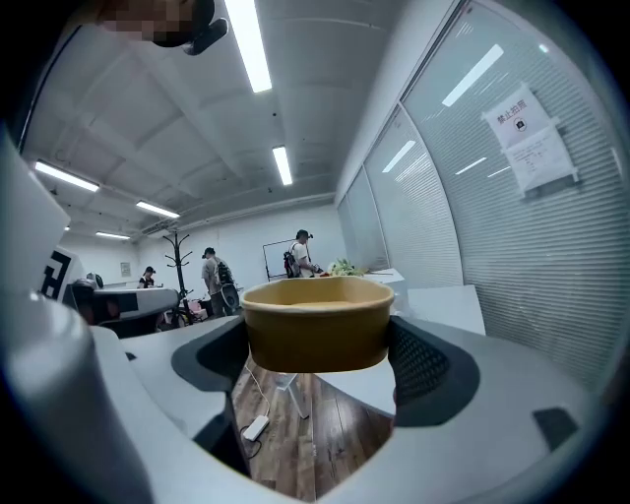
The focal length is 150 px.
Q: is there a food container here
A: Yep.
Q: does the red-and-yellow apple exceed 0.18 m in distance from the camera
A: Not in the image.
